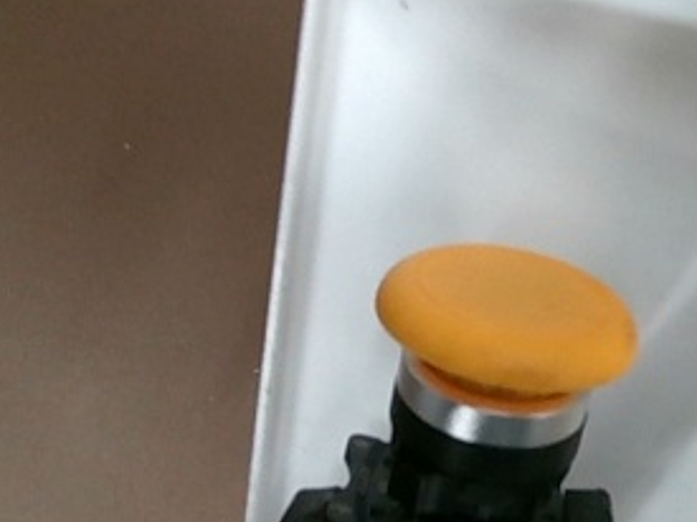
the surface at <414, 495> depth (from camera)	14.7 cm
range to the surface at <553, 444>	14.0 cm
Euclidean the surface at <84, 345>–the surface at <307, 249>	30.8 cm
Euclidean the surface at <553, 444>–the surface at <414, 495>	2.2 cm
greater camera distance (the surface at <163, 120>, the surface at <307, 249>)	the surface at <163, 120>
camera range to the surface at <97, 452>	47.0 cm
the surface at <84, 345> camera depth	45.2 cm
